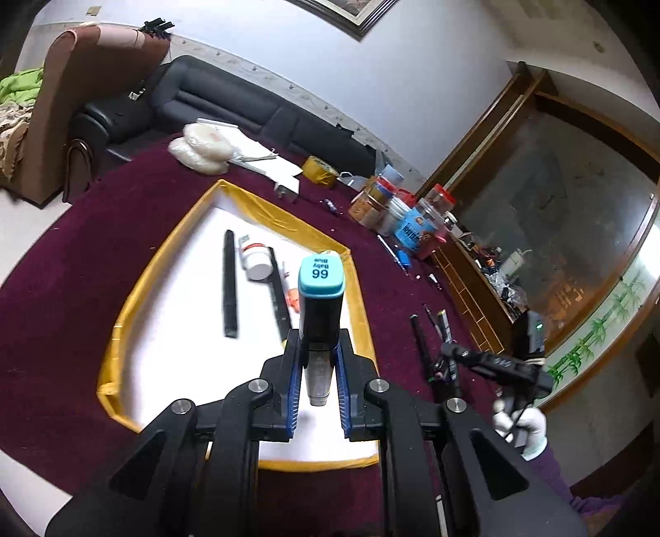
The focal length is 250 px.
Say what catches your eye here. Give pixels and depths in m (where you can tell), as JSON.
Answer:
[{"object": "maroon cloth", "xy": [124, 215], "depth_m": 0.220}, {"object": "black sofa", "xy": [231, 101], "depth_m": 1.220}, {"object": "yellow-rimmed tray", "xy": [355, 289], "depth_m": 0.339}, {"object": "wooden glass-fronted cabinet", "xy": [578, 198]}, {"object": "blue-capped marker", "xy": [321, 302], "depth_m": 0.083}, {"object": "brown armchair", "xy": [89, 83]}]

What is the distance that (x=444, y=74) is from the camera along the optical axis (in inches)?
53.74

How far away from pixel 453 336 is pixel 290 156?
705 mm

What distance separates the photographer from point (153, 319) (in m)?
0.178

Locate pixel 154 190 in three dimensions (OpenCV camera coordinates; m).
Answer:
(-0.219, -0.109, 0.278)

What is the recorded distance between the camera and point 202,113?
1179mm

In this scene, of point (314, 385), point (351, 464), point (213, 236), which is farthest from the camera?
point (213, 236)

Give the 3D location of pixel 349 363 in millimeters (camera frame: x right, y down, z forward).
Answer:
(12, 35, 91)

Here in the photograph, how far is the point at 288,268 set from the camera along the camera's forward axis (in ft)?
1.091

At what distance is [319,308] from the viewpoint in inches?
3.33

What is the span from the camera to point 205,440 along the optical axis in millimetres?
62

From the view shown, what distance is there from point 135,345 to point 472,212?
1967 millimetres

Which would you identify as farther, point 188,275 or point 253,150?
point 253,150

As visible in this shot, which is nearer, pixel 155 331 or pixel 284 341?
pixel 155 331

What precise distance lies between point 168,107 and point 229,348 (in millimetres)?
1530

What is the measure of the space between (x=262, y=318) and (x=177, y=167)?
0.292 meters

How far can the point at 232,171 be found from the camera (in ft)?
1.484

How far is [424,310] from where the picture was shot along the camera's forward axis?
1.804ft
